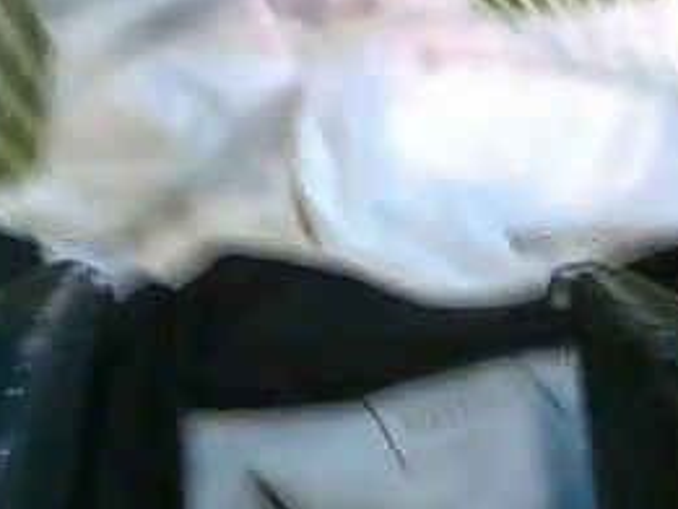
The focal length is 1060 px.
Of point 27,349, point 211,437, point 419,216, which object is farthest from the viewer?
point 419,216

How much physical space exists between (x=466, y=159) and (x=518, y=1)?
0.09 metres

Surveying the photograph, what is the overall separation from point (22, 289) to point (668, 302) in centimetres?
5.5

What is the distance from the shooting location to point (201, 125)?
23.3cm

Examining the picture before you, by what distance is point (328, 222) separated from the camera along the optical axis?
0.742ft

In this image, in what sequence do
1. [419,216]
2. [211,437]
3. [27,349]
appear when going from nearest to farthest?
[27,349] < [211,437] < [419,216]

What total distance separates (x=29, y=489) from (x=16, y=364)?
0.01m

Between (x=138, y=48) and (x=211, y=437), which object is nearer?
(x=211, y=437)

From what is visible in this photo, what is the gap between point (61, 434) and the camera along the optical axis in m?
0.07

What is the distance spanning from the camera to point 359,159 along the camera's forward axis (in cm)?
23.4

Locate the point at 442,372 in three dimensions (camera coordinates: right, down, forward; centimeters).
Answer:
(1.1, 1.3, 12.1)

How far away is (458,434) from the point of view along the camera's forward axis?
0.375 feet

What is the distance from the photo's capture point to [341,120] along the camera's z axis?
0.782 ft

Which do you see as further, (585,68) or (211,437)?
(585,68)

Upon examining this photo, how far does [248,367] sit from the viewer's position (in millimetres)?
122

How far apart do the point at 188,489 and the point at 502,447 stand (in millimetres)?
33

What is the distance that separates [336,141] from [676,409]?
0.16 metres

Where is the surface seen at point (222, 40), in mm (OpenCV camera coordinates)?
(-27, -50, 241)

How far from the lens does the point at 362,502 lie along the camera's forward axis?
11.1 centimetres

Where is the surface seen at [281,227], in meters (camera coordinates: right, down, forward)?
(-0.013, -0.006, 0.230)

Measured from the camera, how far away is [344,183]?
0.760ft

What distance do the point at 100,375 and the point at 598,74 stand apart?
19.8cm

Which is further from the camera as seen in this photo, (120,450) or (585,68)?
(585,68)
